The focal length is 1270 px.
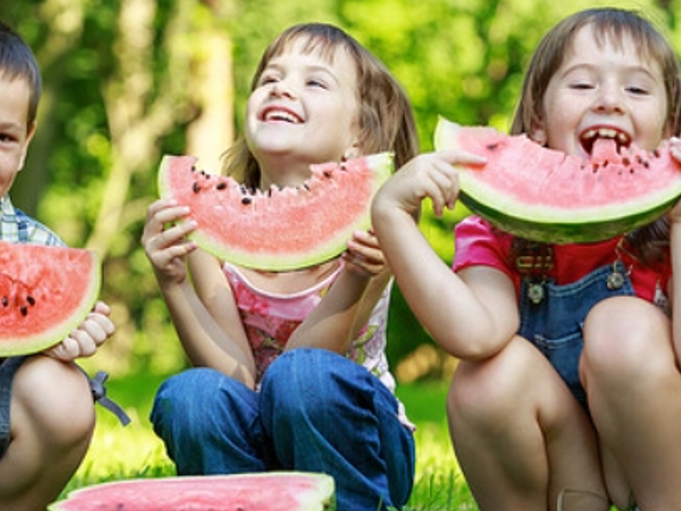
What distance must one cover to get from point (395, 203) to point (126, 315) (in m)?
16.8

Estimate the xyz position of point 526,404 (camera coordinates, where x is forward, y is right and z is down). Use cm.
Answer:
(296, 43, 35)

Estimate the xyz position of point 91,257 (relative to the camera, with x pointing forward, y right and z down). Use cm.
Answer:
(333, -65, 0)

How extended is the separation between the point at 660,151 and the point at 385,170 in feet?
2.71

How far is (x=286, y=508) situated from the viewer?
2.78 meters

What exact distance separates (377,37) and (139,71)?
4.46 meters

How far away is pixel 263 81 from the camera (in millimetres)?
3781

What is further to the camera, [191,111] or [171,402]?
[191,111]

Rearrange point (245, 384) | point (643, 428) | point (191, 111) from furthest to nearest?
point (191, 111), point (245, 384), point (643, 428)

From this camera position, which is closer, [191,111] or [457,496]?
[457,496]

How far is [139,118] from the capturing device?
18.8m

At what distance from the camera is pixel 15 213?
12.3 feet

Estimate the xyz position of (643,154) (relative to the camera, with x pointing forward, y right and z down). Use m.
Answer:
(3.04, 0.73, -0.24)

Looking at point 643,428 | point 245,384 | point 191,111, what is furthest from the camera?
point 191,111

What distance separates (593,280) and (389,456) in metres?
0.74

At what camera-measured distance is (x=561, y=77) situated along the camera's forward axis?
3314mm

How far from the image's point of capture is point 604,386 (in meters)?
2.92

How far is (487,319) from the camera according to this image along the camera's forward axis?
2.96 m

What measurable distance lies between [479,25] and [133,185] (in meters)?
6.74

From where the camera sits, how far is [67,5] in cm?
1721

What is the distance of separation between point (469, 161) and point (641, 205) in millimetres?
437

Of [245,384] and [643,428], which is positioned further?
[245,384]

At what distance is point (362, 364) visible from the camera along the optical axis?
3647 mm
